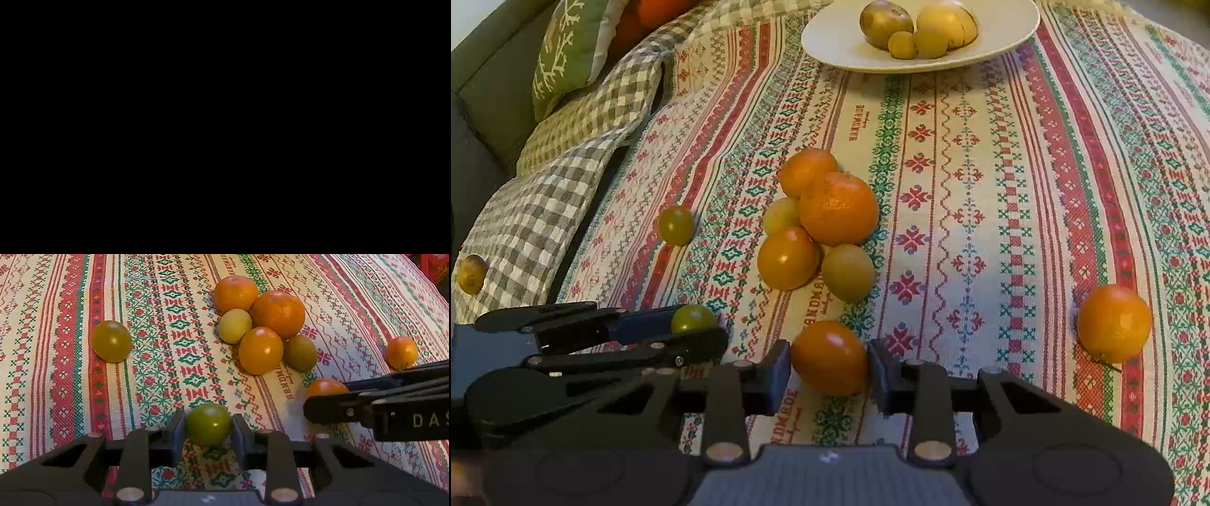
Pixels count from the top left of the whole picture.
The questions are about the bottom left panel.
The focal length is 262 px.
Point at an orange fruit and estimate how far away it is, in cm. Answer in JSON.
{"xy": [324, 388], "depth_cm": 15.1}
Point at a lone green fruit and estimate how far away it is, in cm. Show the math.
Pixel: (112, 340)
Endpoints: (111, 320), (111, 363)
Span in the image = 363 − 320 = 43 px
Real span ≈ 2.8 cm
Depth = focal length × real span ÷ span in the image = 262 × 2.8 ÷ 43 = 17.1 cm
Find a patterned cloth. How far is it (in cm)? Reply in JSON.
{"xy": [57, 315], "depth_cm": 18.7}
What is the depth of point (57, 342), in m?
0.17
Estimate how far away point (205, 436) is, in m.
0.13
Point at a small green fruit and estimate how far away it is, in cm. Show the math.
Pixel: (208, 423)
Endpoints: (205, 446), (212, 402)
Span in the image = √((212 − 205)² + (446 − 402)²) = 45 px
Real span ≈ 2.4 cm
Depth = focal length × real span ÷ span in the image = 262 × 2.4 ÷ 45 = 14.0 cm
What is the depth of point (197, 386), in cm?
17.1
